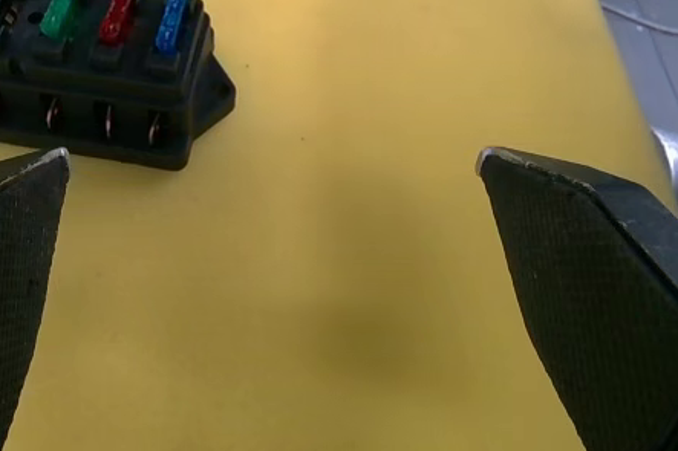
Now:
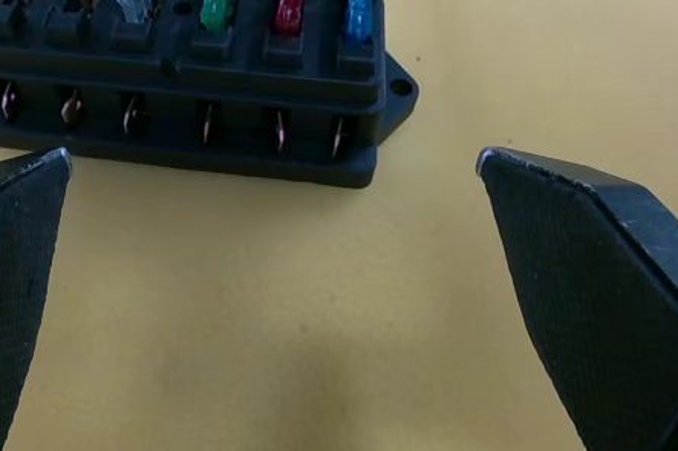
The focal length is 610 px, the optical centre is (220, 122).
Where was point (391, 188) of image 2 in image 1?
[205, 171]
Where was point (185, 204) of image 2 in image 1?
hidden
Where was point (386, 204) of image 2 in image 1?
[194, 184]
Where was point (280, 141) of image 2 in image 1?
[108, 129]
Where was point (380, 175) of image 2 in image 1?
[195, 160]
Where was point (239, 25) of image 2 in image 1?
[77, 34]
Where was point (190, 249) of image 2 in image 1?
hidden
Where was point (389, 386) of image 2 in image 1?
[159, 322]
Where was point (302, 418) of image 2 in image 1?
[87, 342]
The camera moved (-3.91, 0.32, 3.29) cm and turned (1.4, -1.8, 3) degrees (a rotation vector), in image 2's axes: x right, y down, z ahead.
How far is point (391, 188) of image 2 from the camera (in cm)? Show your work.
Match in image 1: (205, 171)
Lens distortion: small
Corrected for the turn = (205, 171) rotated by (-1.4, 1.8, -3) degrees = (227, 186)
Disparity in x = 227 - 391 = -164 px
Pixels from centre = 227 - 220 = 7 px
Depth = (focal length * move right - pixels from centre * move ahead) / disparity = (610 * (-3.91) - 7 * 3.29) / (-164) = (-2385.1 - 23.03) / (-164) = -2408.13 / (-164) = 14.7 cm
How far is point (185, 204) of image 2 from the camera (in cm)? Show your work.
Match in image 1: hidden, so can't triangulate
Estimated depth ~ 14.2 cm
